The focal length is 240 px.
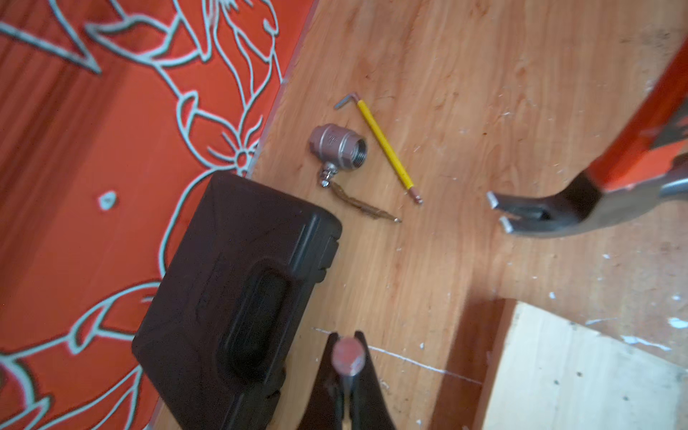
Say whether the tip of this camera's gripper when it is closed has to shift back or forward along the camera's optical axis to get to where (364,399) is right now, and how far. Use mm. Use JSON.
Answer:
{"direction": "back", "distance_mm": 32}

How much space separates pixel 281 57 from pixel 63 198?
1.092 feet

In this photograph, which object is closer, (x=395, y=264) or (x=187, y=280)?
(x=395, y=264)

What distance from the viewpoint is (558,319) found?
0.158 metres

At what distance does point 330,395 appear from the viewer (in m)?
0.065

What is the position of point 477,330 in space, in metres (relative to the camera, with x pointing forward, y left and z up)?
(0.205, -0.110, -0.097)

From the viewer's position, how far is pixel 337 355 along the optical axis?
0.248 feet

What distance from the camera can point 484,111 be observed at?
0.839ft

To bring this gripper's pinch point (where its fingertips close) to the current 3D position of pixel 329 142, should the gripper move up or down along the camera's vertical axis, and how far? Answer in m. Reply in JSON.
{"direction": "up", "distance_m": 0.121}

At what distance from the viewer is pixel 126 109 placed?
25.3 cm

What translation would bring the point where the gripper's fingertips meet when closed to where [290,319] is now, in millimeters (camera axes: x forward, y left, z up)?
(139, 57, -51)

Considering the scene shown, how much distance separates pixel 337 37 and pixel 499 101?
274 mm

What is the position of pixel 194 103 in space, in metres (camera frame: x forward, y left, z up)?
(0.311, 0.198, 0.126)

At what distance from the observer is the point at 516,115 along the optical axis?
0.241 meters

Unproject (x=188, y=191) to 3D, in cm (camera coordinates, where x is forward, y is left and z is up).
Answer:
(32.1, 21.3, 2.1)

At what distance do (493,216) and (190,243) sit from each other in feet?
1.105

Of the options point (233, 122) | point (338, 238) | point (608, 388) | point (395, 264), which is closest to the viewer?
point (608, 388)

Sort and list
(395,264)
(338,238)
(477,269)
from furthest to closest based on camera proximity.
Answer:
1. (338,238)
2. (395,264)
3. (477,269)

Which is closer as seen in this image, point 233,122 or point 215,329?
point 215,329

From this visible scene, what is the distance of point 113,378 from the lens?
0.934 ft

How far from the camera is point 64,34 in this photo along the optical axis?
211 mm

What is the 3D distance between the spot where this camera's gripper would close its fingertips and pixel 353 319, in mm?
166

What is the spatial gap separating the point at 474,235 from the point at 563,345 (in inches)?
3.74

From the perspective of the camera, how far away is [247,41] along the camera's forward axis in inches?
14.03

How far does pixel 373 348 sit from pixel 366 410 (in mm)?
193

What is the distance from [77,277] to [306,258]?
236 millimetres

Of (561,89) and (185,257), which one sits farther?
(185,257)
